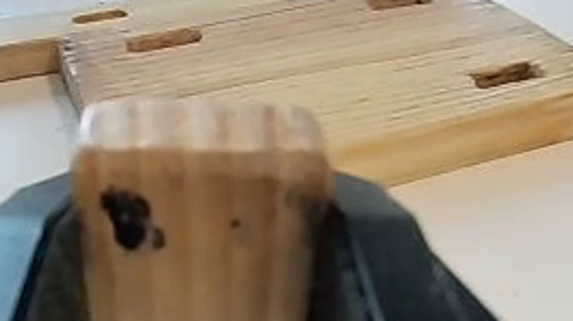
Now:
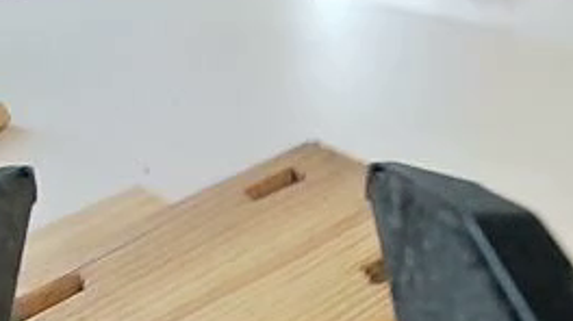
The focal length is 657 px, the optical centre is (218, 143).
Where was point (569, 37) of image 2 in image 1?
out of view
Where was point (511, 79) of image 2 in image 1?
out of view
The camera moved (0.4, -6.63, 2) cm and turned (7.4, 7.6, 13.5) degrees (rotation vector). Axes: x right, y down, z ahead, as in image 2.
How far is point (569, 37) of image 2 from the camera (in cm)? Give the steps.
Match in image 1: out of view, so can't triangulate
Depth by eye ≈ 52.4 cm
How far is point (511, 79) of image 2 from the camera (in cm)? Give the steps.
Match in image 1: out of view, so can't triangulate
Depth by eye ≈ 47.4 cm
